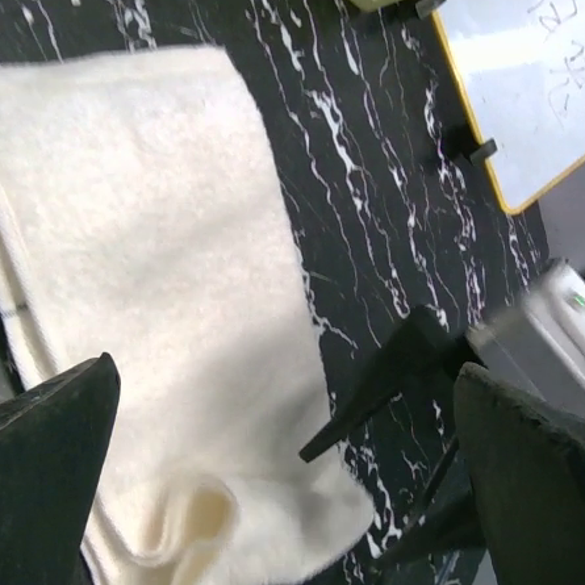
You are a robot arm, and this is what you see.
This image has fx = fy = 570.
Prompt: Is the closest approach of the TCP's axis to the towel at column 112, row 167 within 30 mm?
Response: No.

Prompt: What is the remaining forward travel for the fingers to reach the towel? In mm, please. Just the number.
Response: 124

